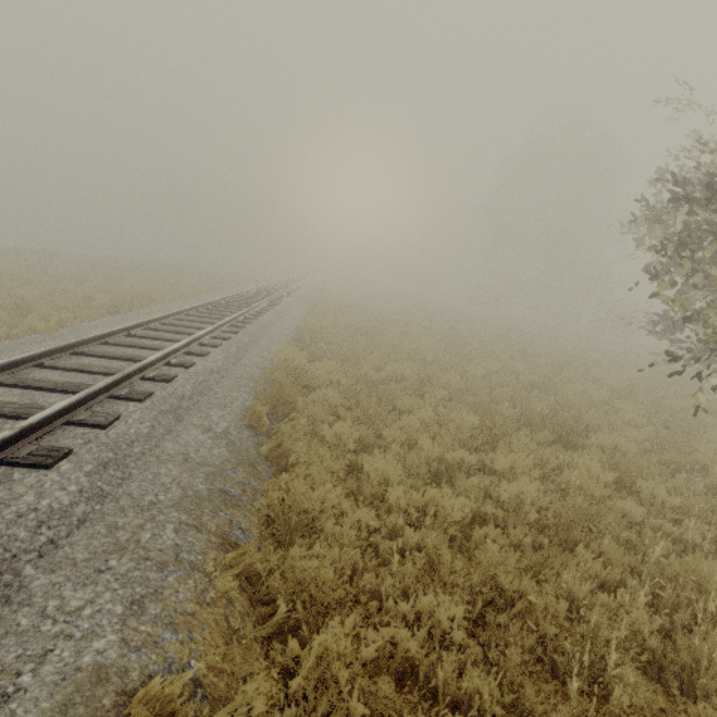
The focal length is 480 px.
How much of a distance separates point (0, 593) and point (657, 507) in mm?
7069

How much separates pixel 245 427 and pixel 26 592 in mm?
3672

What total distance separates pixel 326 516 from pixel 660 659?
3.02m

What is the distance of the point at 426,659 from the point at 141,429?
4055mm

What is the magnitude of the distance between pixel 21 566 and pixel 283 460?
3.18 meters

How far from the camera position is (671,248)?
42.5ft

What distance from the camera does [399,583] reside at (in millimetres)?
4264

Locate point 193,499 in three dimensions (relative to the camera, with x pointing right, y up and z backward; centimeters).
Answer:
(-156, -135, -449)

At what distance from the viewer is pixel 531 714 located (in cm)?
311

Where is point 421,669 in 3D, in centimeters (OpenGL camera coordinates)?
(45, -222, -331)

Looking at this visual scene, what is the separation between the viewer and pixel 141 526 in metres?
3.91

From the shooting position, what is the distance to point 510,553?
4197 mm

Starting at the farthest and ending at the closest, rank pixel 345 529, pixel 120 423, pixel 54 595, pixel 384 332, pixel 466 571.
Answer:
1. pixel 384 332
2. pixel 120 423
3. pixel 345 529
4. pixel 466 571
5. pixel 54 595

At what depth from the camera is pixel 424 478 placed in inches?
245

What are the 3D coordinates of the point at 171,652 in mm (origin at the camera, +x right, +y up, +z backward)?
(-1147, -1803, -2865)

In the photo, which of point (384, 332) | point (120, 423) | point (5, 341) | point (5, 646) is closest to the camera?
point (5, 646)

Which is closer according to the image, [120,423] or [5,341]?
[120,423]

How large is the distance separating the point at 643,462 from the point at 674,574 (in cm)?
312

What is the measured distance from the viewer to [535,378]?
13500 mm

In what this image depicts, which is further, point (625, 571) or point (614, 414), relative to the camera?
point (614, 414)

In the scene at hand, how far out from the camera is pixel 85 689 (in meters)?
2.46

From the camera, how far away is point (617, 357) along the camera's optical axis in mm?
22649

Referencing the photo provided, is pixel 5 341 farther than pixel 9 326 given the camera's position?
No
